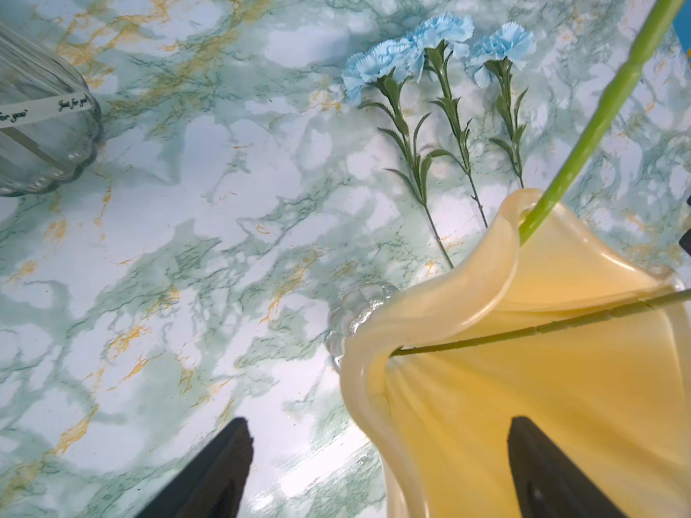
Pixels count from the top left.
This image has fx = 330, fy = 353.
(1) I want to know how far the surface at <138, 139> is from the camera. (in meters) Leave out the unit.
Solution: 0.286
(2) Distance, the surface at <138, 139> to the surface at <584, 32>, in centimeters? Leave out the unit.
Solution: 54.7
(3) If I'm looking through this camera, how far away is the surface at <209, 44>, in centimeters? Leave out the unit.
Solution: 30.2
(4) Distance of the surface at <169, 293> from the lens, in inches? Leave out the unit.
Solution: 11.2
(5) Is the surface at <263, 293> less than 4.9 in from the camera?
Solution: Nope
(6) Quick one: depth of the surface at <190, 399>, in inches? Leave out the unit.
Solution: 11.2
